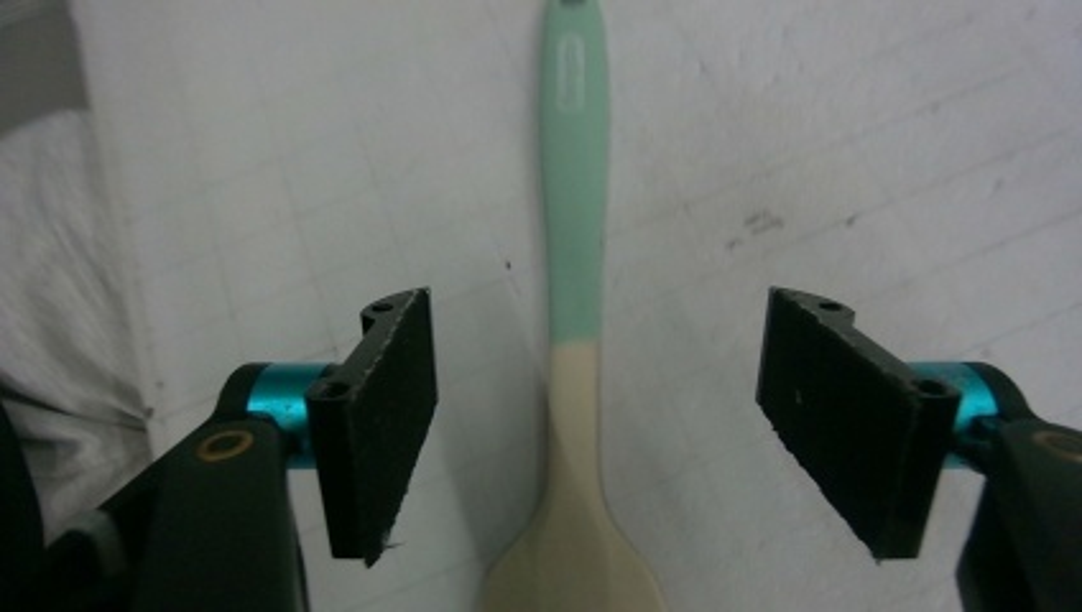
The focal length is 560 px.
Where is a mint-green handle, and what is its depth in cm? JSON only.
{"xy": [572, 57], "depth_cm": 15.7}
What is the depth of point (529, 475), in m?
0.127
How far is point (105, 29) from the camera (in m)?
0.176
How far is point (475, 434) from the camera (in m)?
0.131
